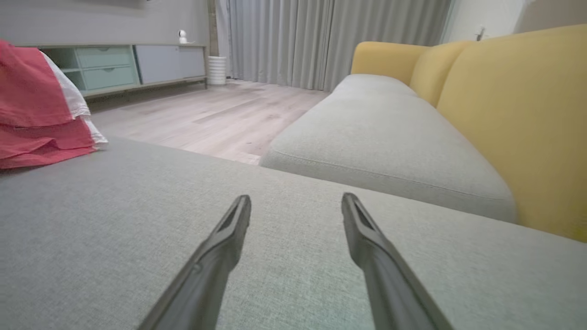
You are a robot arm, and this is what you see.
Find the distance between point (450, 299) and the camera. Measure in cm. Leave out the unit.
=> 17.0
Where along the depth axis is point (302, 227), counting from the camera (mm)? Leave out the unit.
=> 228
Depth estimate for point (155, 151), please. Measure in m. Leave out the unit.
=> 0.382
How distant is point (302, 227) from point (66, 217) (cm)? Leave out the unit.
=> 23.5
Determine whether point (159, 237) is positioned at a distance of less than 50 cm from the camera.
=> yes
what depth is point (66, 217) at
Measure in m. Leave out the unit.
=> 0.216
